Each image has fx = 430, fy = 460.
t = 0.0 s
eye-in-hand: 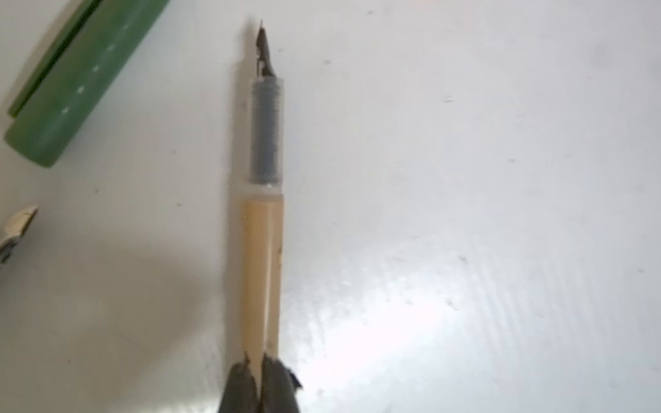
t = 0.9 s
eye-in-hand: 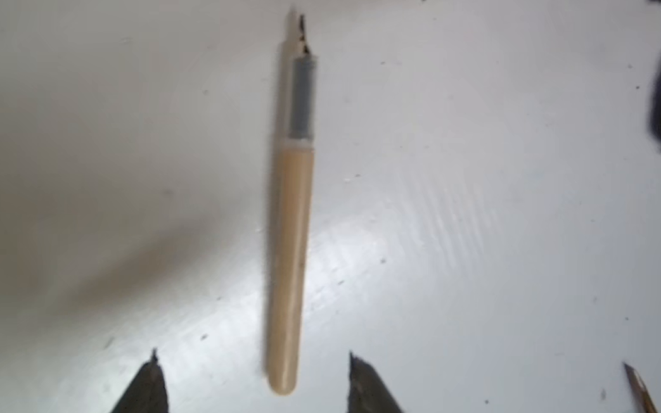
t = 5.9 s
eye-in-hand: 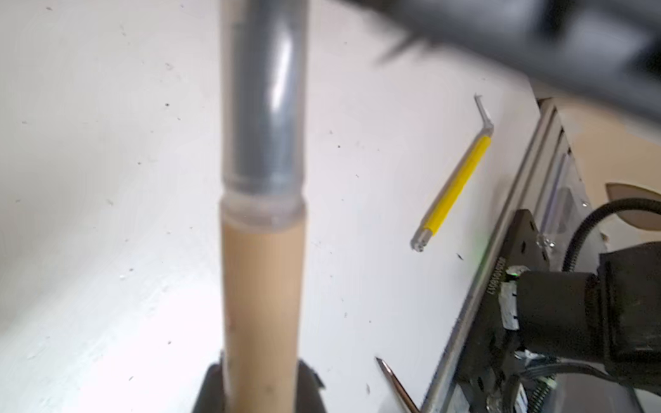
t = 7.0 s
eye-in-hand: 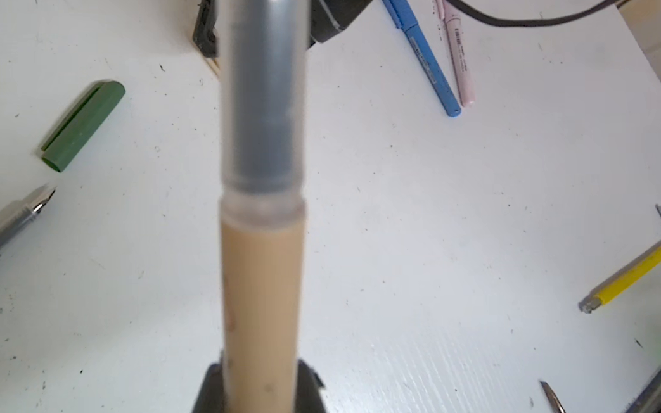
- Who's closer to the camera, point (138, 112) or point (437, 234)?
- point (138, 112)
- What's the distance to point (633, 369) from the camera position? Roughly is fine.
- ~41 cm
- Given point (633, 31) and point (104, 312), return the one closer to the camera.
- point (104, 312)
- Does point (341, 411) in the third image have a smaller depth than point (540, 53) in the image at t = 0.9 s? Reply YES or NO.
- NO
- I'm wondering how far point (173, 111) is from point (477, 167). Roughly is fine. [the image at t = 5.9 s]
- ~31 cm
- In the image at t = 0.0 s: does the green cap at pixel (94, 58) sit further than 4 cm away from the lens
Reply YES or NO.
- YES
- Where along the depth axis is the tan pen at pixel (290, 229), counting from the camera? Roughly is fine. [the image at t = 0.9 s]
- ~15 cm
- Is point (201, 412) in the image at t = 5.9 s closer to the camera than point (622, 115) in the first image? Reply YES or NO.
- YES
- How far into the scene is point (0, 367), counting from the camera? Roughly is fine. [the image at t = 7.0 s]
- ~18 cm
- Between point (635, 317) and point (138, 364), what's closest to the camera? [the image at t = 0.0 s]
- point (138, 364)
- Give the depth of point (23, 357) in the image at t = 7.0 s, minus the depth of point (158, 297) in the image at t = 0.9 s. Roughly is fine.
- 5 cm
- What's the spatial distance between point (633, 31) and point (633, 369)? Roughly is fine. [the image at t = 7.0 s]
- ~46 cm
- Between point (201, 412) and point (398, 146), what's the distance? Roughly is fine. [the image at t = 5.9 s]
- ~26 cm
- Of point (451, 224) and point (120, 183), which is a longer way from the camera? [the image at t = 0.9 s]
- point (451, 224)
